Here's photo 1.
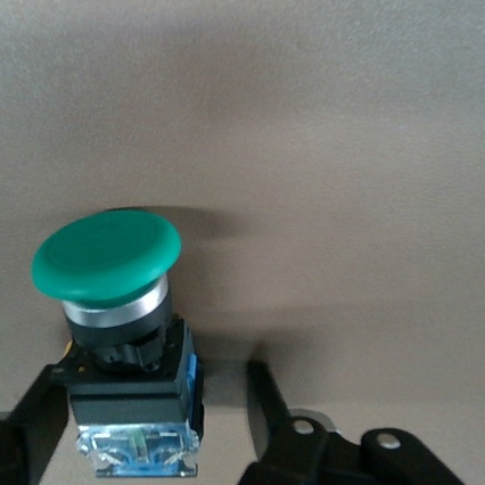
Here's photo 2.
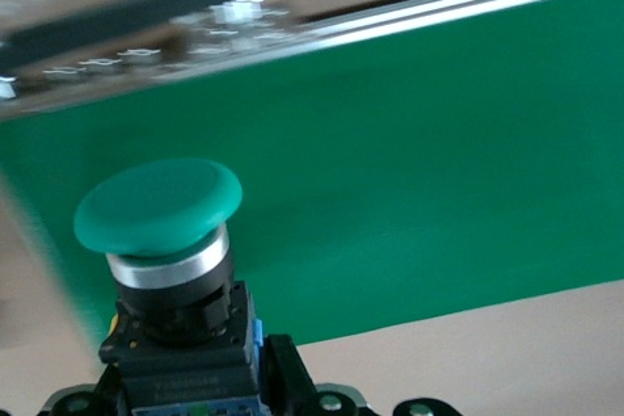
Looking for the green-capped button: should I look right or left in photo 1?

left

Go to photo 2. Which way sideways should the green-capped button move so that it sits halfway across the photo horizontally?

right

